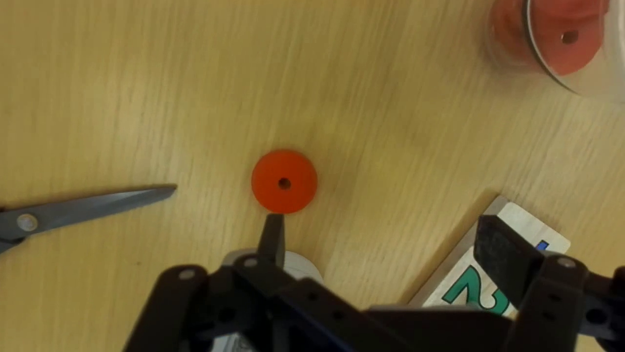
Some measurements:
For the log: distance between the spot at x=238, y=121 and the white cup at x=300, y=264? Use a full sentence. The real-world distance between the spot at x=238, y=121 and the white cup at x=300, y=264 is approximately 9.2 cm.
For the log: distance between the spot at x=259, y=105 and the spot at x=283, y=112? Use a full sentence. The real-world distance between the spot at x=259, y=105 and the spot at x=283, y=112 is approximately 1.4 cm.
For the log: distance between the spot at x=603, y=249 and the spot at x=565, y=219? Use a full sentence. The real-world distance between the spot at x=603, y=249 and the spot at x=565, y=219 is approximately 3.7 cm.
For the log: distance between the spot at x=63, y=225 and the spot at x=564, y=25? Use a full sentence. The real-world distance between the spot at x=63, y=225 and the spot at x=564, y=25 is approximately 26.0 cm.
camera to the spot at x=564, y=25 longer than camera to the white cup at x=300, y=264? no
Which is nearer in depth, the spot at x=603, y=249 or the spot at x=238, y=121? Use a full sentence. Comparing the spot at x=603, y=249 with the spot at x=238, y=121, the nearer to the camera is the spot at x=238, y=121.
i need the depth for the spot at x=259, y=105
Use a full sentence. The estimated depth of the spot at x=259, y=105 from the camera is 19.7 cm.
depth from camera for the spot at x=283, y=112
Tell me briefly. The depth at the spot at x=283, y=112 is 19.9 cm.
